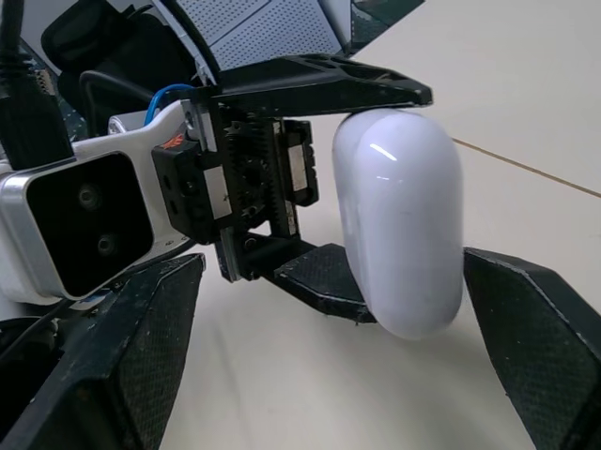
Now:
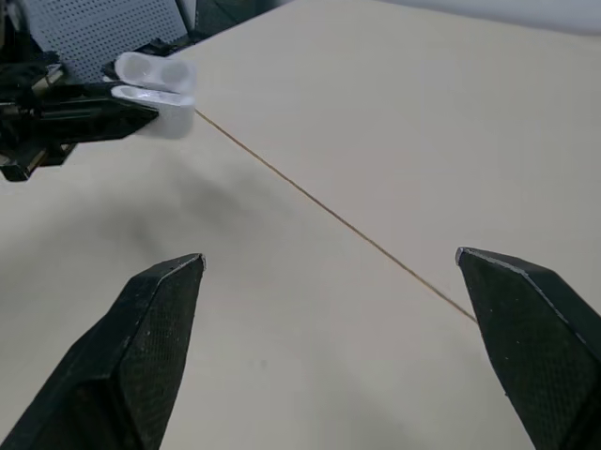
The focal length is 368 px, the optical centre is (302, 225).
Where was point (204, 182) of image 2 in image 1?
hidden
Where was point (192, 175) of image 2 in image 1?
hidden
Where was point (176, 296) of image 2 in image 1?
on the gripper
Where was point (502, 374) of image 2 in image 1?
on the gripper
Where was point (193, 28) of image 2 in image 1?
[349, 40]
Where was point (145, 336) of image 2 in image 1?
on the gripper
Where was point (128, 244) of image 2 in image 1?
hidden
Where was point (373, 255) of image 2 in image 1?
out of view
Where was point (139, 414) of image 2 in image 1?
on the gripper
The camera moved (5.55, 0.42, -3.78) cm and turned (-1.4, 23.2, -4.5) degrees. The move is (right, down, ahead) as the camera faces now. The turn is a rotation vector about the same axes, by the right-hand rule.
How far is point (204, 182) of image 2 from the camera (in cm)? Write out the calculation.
Same point in image 1: hidden, so can't triangulate
Depth by eye ≈ 37.5 cm
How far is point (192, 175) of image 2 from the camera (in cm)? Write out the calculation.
Same point in image 1: hidden, so can't triangulate
Depth by eye ≈ 38.5 cm
